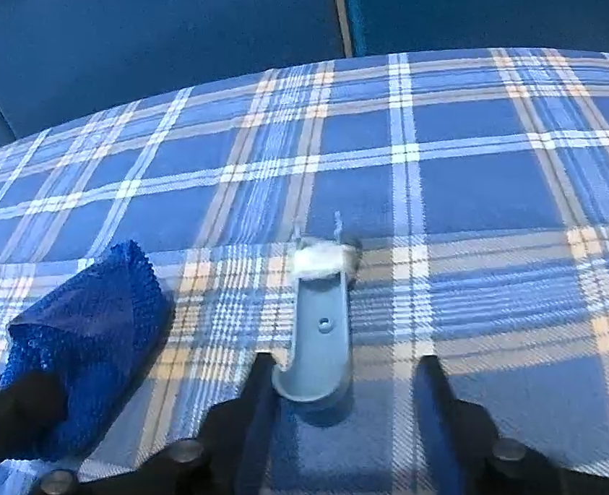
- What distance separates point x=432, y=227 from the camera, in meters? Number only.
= 0.167
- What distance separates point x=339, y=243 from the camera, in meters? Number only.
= 0.154
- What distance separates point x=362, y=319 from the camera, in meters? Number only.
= 0.149
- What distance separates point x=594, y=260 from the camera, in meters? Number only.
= 0.138
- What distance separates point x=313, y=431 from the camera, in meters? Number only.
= 0.127
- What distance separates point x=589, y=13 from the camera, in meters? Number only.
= 0.402
